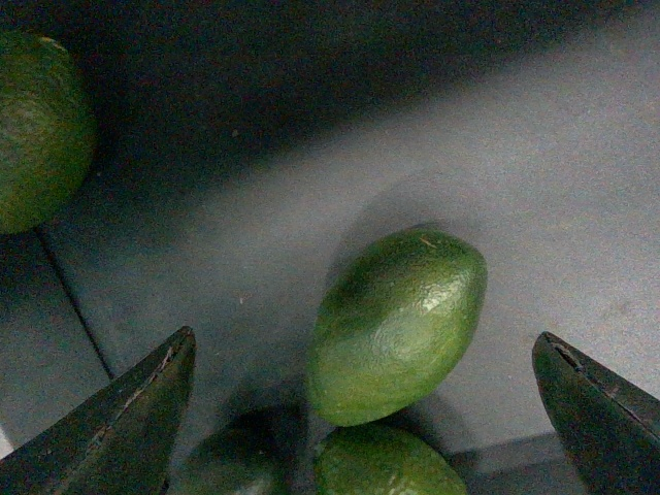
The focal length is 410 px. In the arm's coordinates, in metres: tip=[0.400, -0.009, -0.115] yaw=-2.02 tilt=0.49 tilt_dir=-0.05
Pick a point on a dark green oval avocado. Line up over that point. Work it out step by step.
Dark green oval avocado: at (397, 325)
Where the gripper would land: (375, 313)
Gap right in the image ≈ 0.008 m
Gap up in the image ≈ -0.003 m
Image right, in the arm's axes = (cos(yaw), sin(yaw)) = (cos(-2.02), sin(-2.02)) = (-0.434, -0.901)
Image up, in the arm's axes = (-sin(yaw), cos(yaw)) = (0.901, -0.434)
Move = gap right × image right + gap up × image up = 0.008 × (-0.434, -0.901) + (-0.003) × (0.901, -0.434) = (-0.006, -0.006) m
Goal = tip + move = (0.400, -0.009) + (-0.006, -0.006) = (0.394, -0.015) m
Length of the move = √((-0.006)² + (-0.006)²) = 0.008 m
Lined up before the move (within 0.02 m)? 0.008 < 0.02, so yes
